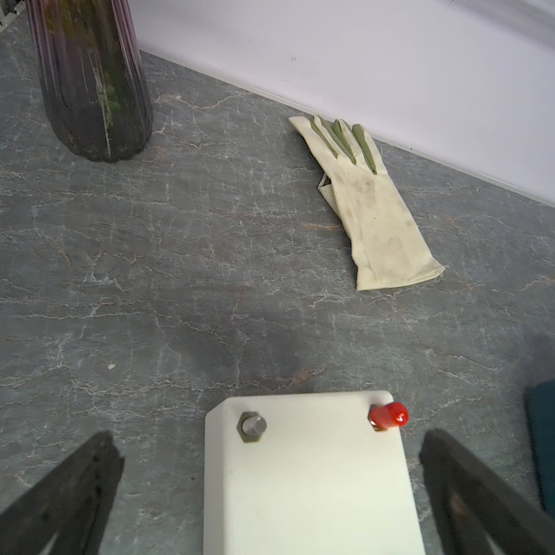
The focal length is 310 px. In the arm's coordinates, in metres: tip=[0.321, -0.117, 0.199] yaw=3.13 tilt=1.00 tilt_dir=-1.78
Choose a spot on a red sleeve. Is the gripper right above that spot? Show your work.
Red sleeve: at (387, 416)
Where the gripper would land: (219, 452)
Offset right in the image ≈ 0.093 m
Offset up in the image ≈ 0.016 m
Image right, in the arm's axes = (cos(yaw), sin(yaw)) = (cos(3.13), sin(3.13)) = (-1.000, 0.012)
Image up, in the arm's axes = (-sin(yaw), cos(yaw)) = (-0.012, -1.000)
Move = offset right × image right + offset up × image up = 0.093 × (-1.000, 0.012) + 0.016 × (-0.012, -1.000) = (-0.093, -0.015) m
Target = tip + move = (0.321, -0.117) + (-0.093, -0.015) = (0.228, -0.132) m
Distance to move = √((-0.093)² + (-0.015)²) = 0.094 m
Lined up (within 0.02 m)? 0.094 ≥ 0.02, so no
